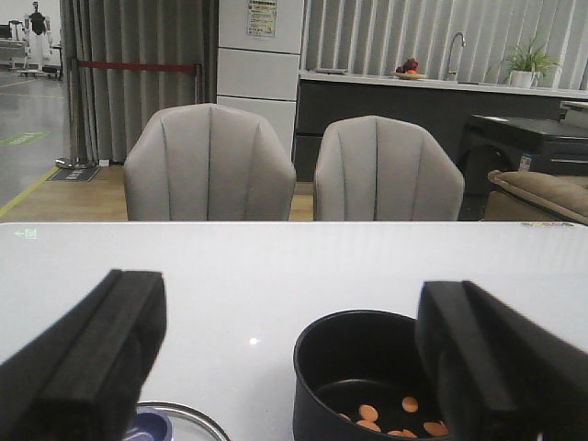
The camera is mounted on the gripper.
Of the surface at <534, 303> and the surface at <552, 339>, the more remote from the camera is the surface at <534, 303>.
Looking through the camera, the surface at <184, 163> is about fifty-two inches away.
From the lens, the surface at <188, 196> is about fifty-three inches away.
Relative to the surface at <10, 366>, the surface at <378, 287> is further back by twenty-five inches.
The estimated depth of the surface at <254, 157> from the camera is fifty-three inches.
